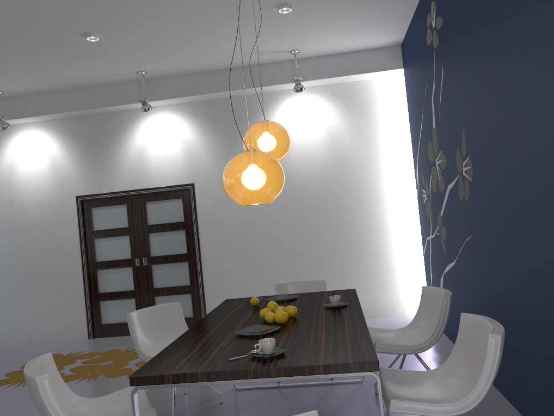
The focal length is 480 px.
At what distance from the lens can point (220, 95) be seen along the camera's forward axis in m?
6.60

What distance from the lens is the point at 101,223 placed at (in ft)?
22.8

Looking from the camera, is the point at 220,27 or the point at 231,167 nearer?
the point at 231,167

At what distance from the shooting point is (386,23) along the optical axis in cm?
540

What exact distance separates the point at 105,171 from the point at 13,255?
1859 millimetres

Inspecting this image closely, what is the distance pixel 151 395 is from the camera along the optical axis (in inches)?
167

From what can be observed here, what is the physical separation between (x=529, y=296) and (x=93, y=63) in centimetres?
521

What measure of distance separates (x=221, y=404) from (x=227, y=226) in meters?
3.14

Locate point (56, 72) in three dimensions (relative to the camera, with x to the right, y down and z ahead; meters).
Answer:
(-2.71, -1.66, 5.94)

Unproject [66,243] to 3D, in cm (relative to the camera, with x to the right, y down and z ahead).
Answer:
(-304, 52, 697)

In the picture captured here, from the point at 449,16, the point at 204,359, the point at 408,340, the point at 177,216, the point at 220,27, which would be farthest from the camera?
the point at 177,216

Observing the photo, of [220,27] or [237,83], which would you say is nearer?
[220,27]

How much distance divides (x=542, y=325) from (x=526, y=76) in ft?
4.49

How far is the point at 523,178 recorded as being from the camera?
2747mm

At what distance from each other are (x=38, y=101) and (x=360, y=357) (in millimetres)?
6278

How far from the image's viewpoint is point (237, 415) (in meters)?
3.61

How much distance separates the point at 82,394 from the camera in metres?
4.46

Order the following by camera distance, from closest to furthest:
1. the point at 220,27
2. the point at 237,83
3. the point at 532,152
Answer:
the point at 532,152, the point at 220,27, the point at 237,83

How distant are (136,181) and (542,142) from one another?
18.2ft

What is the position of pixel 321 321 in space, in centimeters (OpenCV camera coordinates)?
(27, 69, 295)

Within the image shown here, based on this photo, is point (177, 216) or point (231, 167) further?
point (177, 216)

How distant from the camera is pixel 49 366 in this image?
2.69 metres

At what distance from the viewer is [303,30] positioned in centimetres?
538
